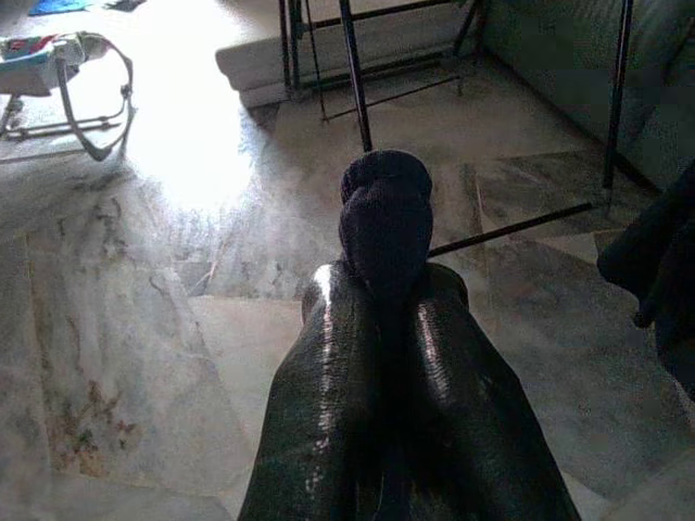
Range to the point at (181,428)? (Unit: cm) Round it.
approximately 75 centimetres
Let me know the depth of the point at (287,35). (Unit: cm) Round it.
approximately 114 centimetres
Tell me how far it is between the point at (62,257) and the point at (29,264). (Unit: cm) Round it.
approximately 7 centimetres
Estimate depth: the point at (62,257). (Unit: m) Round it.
approximately 1.00 metres
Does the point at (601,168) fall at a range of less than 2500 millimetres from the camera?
yes
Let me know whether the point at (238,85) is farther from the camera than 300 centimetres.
no
